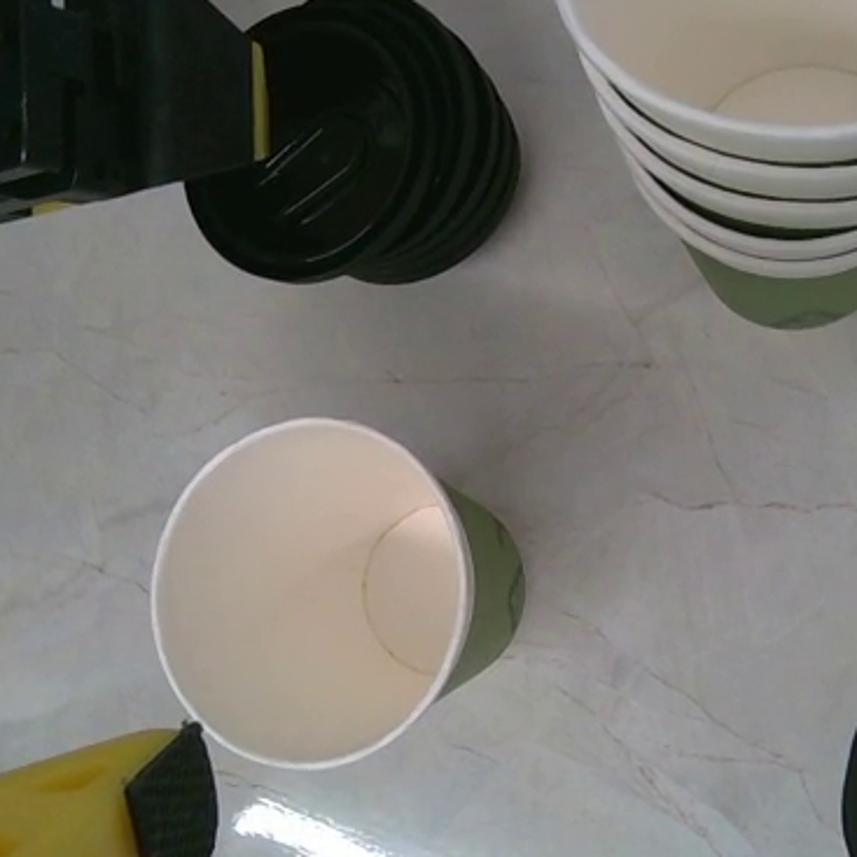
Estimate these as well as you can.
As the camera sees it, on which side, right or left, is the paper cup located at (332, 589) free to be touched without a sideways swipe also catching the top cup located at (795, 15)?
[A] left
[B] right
[A] left
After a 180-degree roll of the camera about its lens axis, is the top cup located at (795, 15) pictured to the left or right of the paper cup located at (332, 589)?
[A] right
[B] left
[B] left
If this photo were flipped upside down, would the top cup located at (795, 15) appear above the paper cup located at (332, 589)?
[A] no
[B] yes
[A] no
